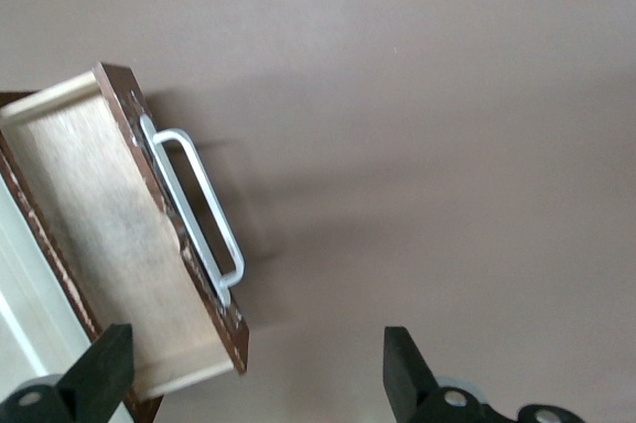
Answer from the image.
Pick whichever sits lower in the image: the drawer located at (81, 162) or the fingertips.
the fingertips
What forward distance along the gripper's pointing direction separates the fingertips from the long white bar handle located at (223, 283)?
0.235 m
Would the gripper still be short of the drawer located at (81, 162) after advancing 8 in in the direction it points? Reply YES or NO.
YES
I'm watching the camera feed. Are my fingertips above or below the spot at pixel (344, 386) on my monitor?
above
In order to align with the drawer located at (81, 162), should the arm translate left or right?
left
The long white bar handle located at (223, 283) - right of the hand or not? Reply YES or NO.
NO
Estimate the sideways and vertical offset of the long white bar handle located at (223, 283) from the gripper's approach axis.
0.047 m to the left, 0.093 m down
